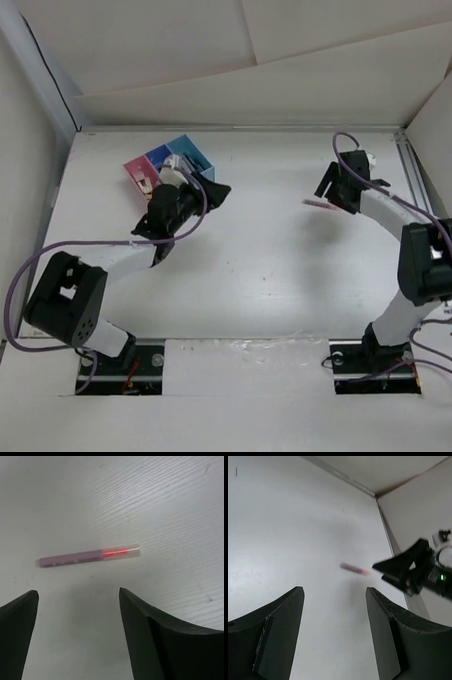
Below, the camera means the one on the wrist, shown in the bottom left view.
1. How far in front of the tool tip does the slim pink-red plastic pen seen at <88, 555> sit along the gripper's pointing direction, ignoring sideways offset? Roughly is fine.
approx. 0.06 m
